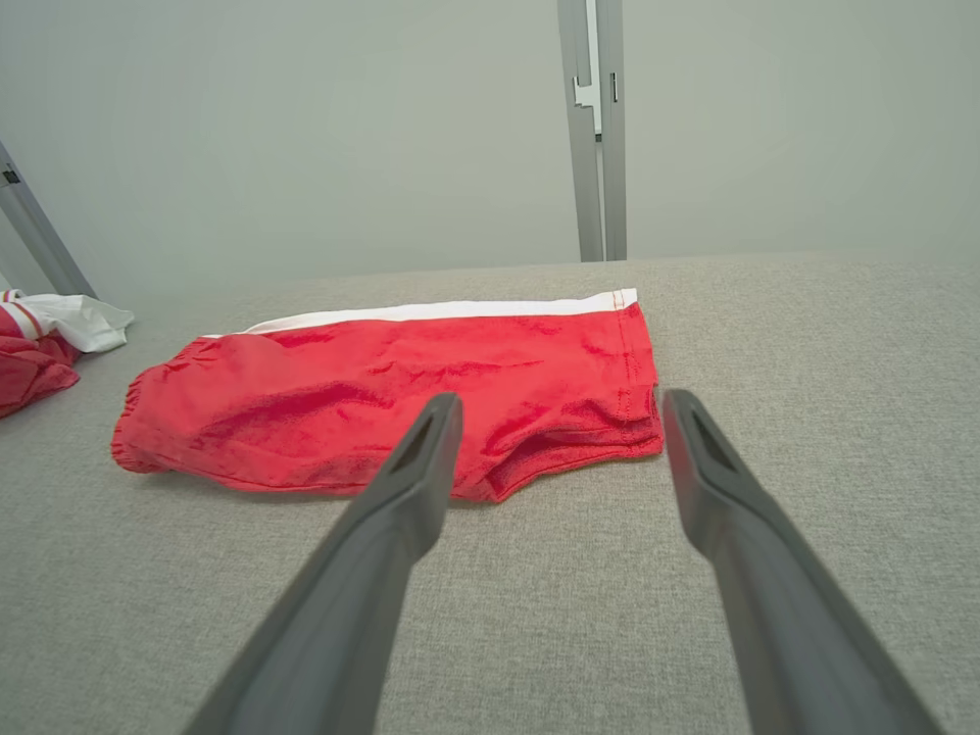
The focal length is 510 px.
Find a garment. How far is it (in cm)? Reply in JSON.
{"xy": [382, 399], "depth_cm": 29.2}
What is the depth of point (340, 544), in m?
0.071
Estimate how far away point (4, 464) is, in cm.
33.2
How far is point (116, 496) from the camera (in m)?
0.292
